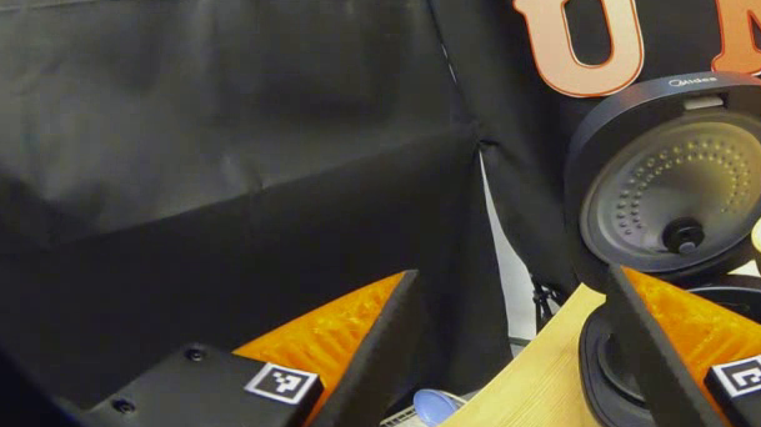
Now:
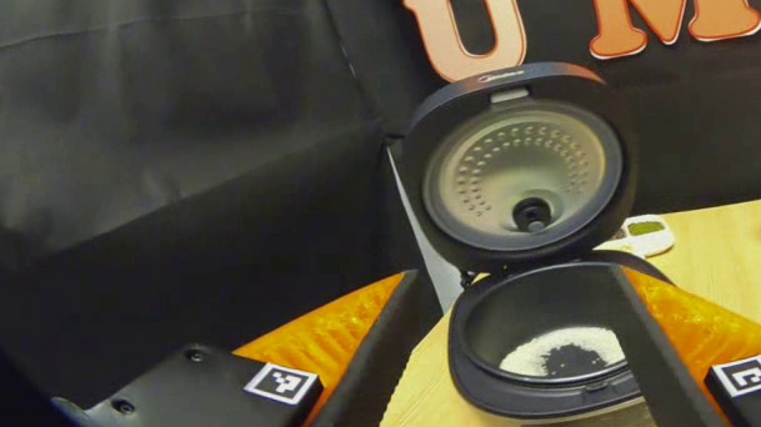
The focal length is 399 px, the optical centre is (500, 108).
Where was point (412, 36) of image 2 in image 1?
[520, 41]
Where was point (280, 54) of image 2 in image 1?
[381, 46]
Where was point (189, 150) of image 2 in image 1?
[275, 137]
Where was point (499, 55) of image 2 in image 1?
[613, 67]
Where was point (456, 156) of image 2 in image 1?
[628, 166]
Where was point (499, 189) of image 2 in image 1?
[655, 206]
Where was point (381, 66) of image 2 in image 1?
[483, 69]
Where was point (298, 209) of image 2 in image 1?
[383, 209]
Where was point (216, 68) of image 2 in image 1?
[313, 53]
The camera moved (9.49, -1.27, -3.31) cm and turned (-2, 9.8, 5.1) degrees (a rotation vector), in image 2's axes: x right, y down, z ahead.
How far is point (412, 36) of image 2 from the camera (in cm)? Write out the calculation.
Match in image 1: (520, 41)
Lens distortion: too large to triangulate
Estimated depth ≈ 105.8 cm
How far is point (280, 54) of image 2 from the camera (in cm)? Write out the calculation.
Match in image 1: (381, 46)
Lens distortion: too large to triangulate
Estimated depth ≈ 88.0 cm
